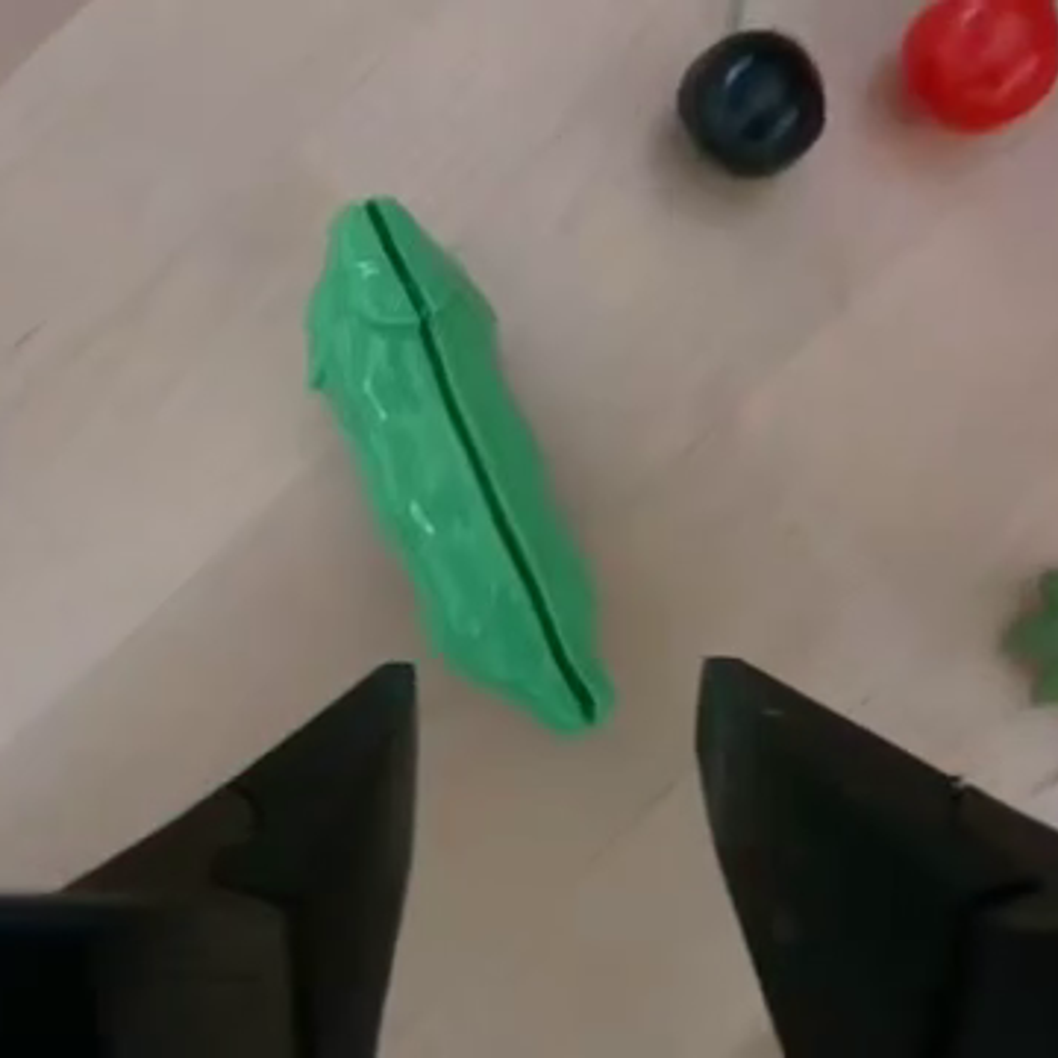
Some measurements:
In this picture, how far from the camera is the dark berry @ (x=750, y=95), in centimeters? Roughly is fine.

Approximately 16 cm.

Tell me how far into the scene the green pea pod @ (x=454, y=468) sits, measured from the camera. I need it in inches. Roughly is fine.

It's roughly 6 in from the lens.

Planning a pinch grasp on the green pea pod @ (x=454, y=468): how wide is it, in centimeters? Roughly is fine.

I'd estimate 3 cm.

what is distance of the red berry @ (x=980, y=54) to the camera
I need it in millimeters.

I'd estimate 160 mm.

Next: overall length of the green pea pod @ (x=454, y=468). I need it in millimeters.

Roughly 94 mm at its longest.

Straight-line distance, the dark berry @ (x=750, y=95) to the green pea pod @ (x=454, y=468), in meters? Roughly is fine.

Just about 0.08 m.

